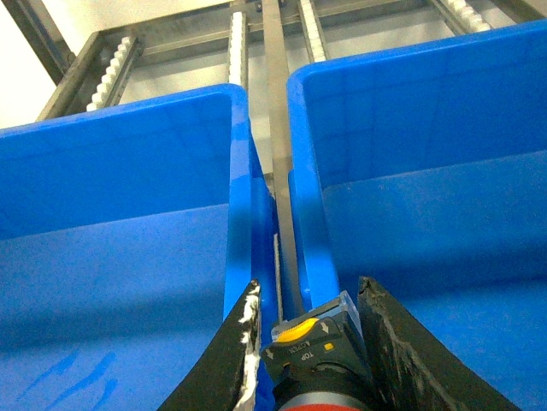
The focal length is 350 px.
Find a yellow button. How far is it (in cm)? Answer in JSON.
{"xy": [302, 329], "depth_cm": 9.0}
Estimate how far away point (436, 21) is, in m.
0.83
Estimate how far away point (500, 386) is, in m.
0.28
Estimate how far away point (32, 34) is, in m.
0.72
